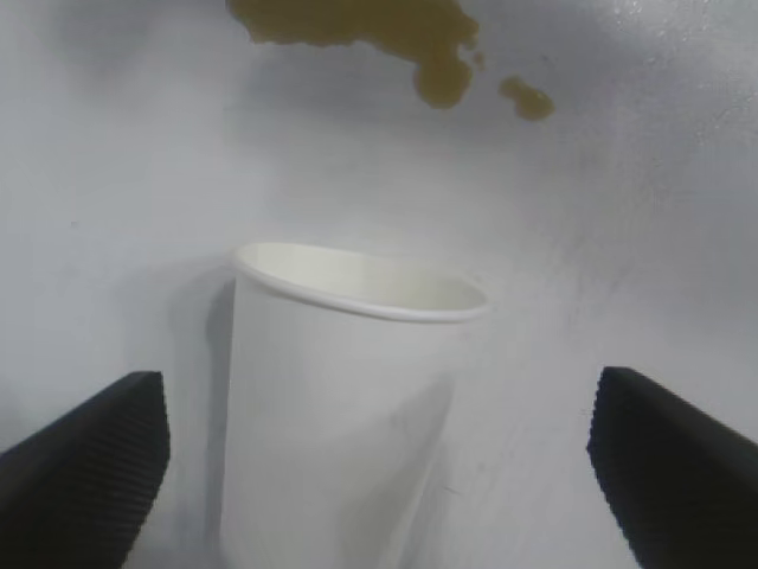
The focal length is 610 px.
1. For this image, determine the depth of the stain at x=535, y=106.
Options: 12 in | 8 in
8 in
